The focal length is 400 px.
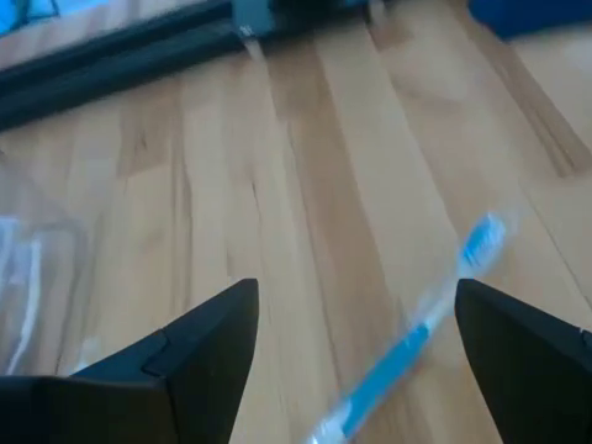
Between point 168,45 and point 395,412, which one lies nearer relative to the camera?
point 395,412

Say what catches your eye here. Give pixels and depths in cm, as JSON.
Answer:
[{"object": "loose blue toothbrush", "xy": [411, 339], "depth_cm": 18.5}]

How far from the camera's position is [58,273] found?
0.901ft

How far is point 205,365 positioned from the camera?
0.069m

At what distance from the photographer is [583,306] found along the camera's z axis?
6.73 inches

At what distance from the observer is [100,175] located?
0.319 m

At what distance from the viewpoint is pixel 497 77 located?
255 mm

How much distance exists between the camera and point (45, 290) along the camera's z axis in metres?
0.268

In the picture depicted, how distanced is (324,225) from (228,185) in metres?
0.078

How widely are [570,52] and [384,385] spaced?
0.802ft

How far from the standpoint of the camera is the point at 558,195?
0.660 feet

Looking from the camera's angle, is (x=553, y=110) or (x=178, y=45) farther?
(x=178, y=45)

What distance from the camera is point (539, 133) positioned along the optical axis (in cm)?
22.4

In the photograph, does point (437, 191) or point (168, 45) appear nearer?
point (437, 191)

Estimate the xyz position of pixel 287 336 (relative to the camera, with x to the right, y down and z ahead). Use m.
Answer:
(-0.004, 0.059, 0.207)

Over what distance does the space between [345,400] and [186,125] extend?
0.237m

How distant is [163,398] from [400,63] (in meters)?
0.288

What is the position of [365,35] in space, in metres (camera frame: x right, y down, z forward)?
(0.056, -0.150, 0.317)
